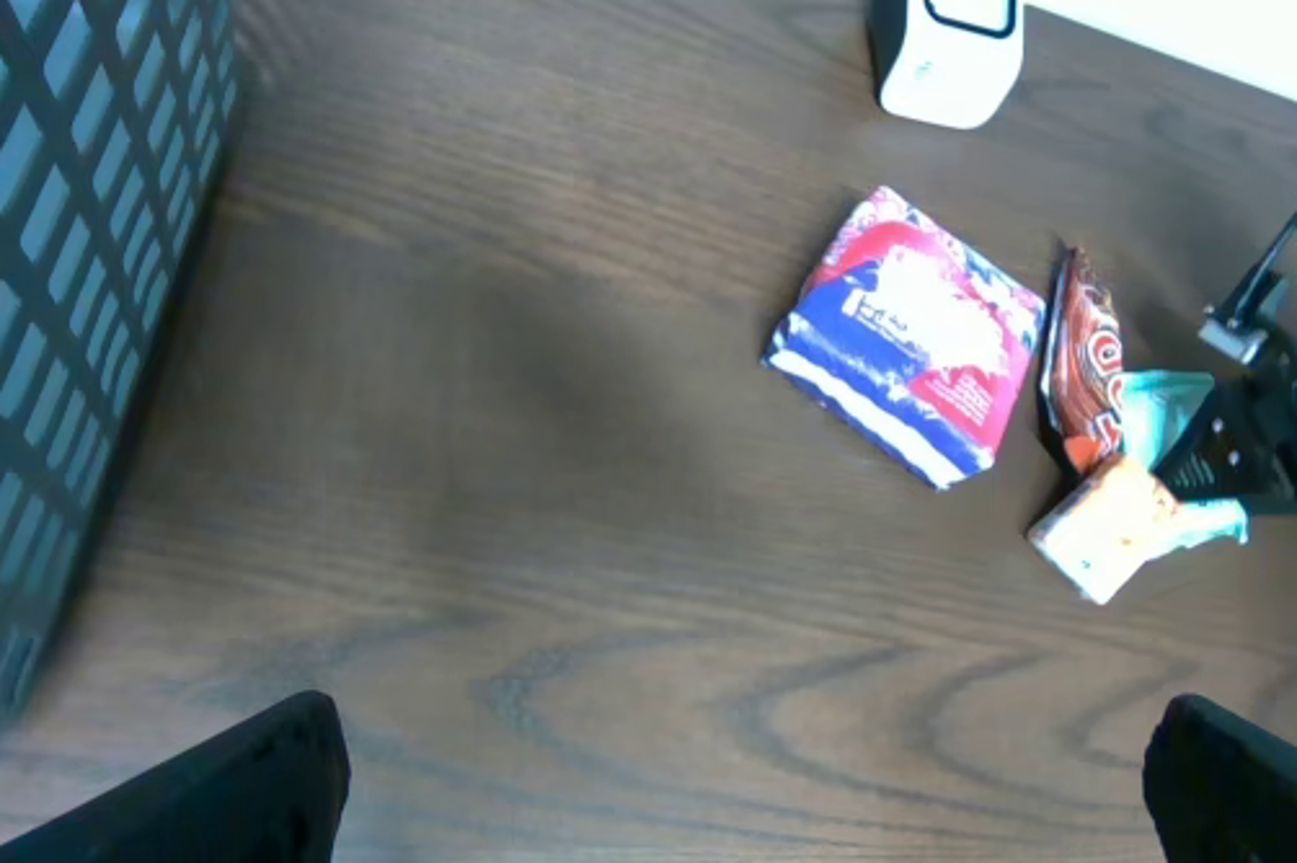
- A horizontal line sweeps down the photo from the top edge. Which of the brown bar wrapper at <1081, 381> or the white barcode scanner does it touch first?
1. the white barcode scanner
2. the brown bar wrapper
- 1
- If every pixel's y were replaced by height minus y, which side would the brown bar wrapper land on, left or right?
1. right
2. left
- 1
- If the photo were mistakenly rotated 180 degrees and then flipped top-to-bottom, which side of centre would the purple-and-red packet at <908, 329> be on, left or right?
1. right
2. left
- 2
